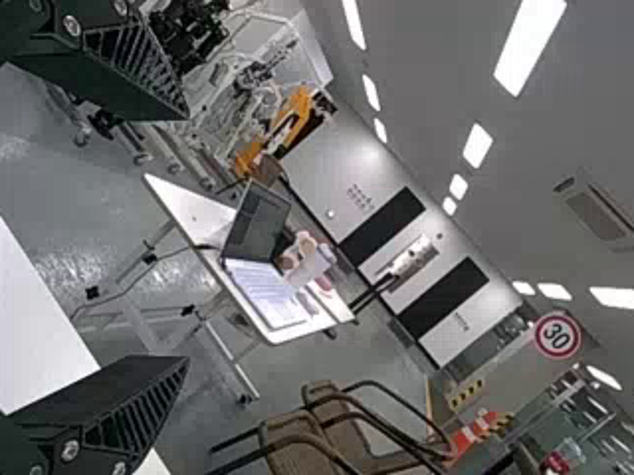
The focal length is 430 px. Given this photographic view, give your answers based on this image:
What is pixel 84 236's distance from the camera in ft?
7.202

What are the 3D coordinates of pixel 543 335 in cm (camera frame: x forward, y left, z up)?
(428.4, -234.6, -101.6)

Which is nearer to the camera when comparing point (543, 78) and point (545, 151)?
point (543, 78)

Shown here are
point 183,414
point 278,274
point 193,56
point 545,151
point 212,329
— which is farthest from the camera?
point 545,151

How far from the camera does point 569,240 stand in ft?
15.850

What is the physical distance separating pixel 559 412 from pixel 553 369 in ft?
9.605

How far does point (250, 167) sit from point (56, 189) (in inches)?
181.17

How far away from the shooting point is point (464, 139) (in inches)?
214.97

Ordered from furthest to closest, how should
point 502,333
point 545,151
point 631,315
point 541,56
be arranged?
1. point 502,333
2. point 631,315
3. point 545,151
4. point 541,56

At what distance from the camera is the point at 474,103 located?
174.08 inches

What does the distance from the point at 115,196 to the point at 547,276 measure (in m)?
6.327

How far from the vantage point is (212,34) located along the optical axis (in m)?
3.176

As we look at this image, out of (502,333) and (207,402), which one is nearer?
(207,402)

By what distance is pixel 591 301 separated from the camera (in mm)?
5704

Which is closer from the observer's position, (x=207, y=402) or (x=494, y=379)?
(x=207, y=402)

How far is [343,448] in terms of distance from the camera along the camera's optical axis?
168.9cm

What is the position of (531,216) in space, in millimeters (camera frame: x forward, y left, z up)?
(5327, -2759, 267)

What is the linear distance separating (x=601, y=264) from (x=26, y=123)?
526.3cm

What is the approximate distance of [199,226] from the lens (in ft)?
4.114

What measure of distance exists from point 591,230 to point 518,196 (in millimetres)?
1306

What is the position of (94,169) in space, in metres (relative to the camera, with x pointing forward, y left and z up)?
(2.818, 1.409, 0.435)

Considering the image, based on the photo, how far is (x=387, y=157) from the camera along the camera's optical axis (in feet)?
28.758

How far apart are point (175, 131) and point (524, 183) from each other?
3944 millimetres
